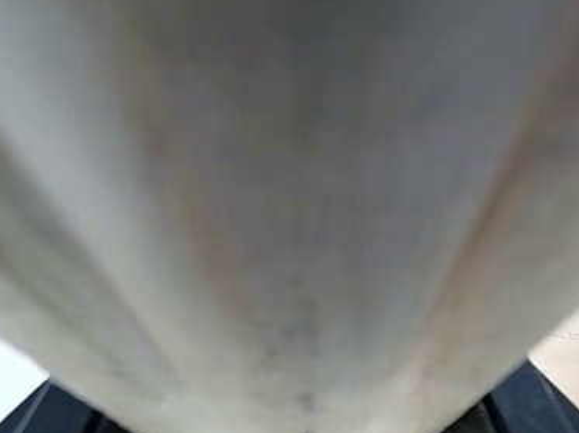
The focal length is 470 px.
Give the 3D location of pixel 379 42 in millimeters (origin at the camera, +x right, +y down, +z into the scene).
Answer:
(6, -12, 33)

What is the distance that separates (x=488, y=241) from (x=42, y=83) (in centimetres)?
3.8

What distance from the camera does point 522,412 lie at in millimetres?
58

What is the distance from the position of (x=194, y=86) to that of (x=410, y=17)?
1.6cm

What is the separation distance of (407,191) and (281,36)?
0.051ft

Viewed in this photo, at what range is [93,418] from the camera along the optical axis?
0.06 m

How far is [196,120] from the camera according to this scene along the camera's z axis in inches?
1.43

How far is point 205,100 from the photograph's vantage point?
0.04 meters

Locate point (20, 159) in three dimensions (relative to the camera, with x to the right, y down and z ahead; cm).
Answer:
(-2.1, -0.4, 3.9)

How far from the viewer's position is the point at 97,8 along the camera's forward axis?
3.3 cm

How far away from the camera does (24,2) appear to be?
33mm

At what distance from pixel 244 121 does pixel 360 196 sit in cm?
1.1

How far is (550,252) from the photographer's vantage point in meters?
0.04

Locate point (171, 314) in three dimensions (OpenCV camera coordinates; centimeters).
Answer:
(-1.2, 1.0, 4.8)

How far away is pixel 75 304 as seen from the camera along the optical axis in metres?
0.05

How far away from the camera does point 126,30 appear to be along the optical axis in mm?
33
